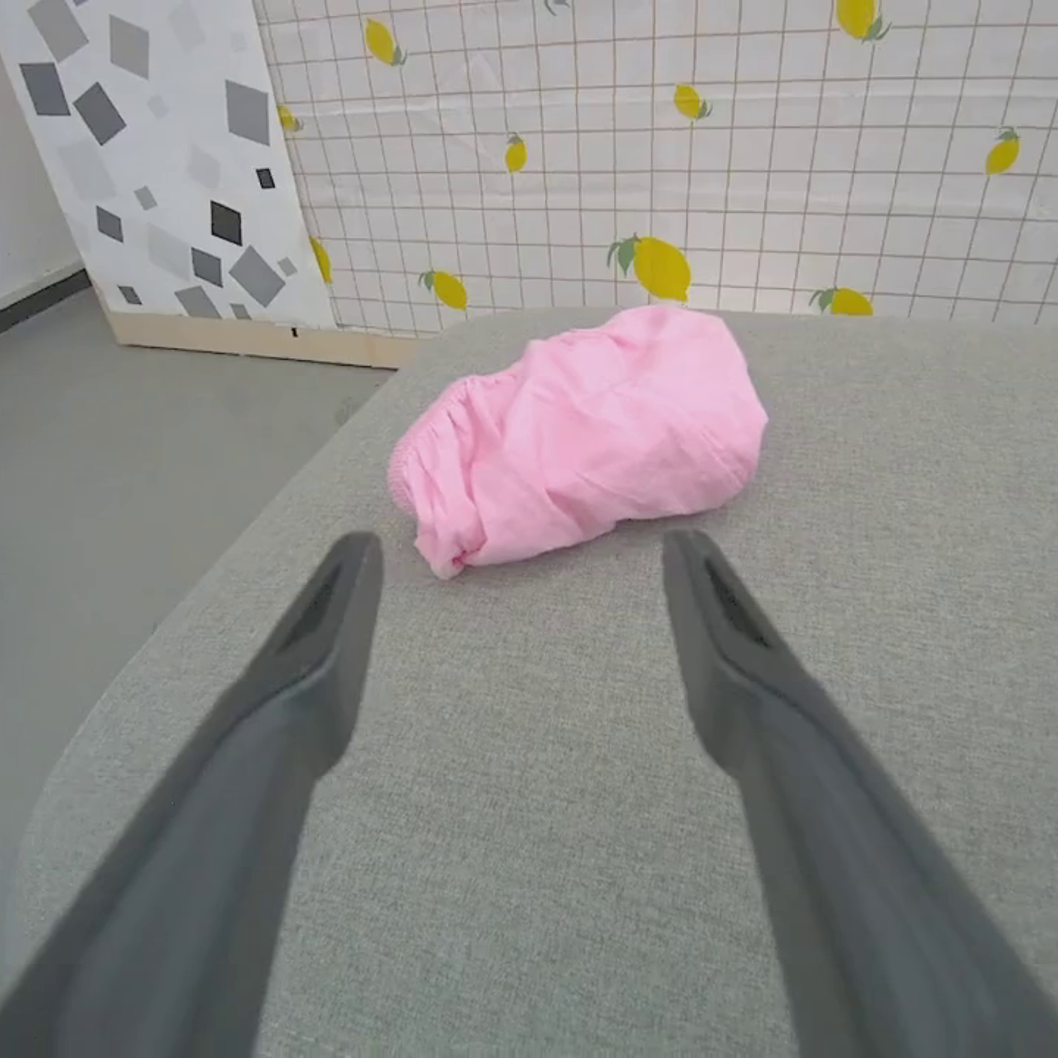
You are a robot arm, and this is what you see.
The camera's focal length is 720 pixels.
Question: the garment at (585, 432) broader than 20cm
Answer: No

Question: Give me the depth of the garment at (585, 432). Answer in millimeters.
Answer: 295

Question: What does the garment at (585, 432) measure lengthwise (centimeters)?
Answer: 16.2

